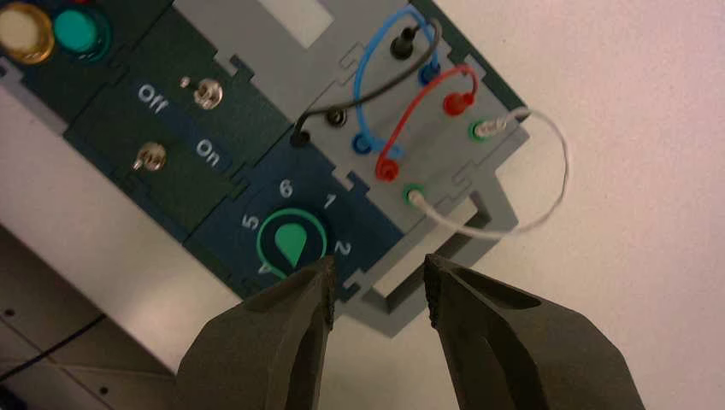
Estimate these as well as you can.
In terms of distance to the camera, which is greater: pixel x=233, y=378 or pixel x=540, y=38?

Pixel x=540, y=38.

How far would I have to move to get from pixel x=57, y=361 to pixel x=198, y=23 in a straight line? Measure in cm.

44.9 cm.

What is the depth value of pixel x=126, y=348? Measure in cm.

48.2 cm.

Range to pixel x=317, y=336? Measure in cm.

11.5 cm.

please estimate depth for pixel x=652, y=220
Measure in cm.

32.0 cm.

Depth ordering question: pixel x=57, y=361 in front of pixel x=198, y=23 relative to the camera?

No.

